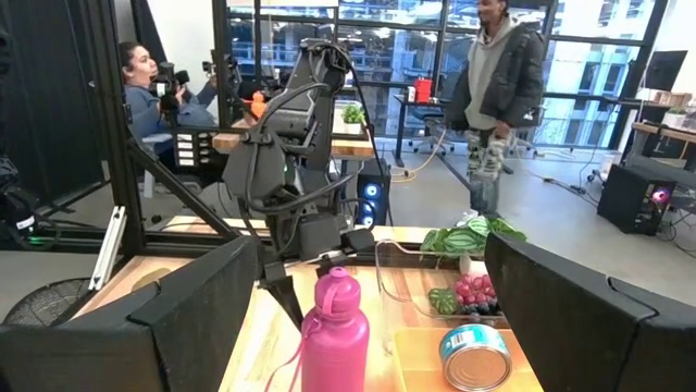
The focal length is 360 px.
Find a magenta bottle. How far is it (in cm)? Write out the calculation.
Position in the image: (334, 326)
Opposite edges: (302, 328), (369, 330)
Apparent size = sqrt((369 - 302)**2 + (330 - 328)**2) = 67 px
True size ~ 7.2 cm
Depth = focal length * true size / apparent size = 360 * 7.2 / 67 = 38.7 cm
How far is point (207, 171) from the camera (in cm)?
185.8
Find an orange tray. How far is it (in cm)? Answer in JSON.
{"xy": [417, 341], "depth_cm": 46.7}
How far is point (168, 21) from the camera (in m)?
3.323
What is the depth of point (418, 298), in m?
0.627
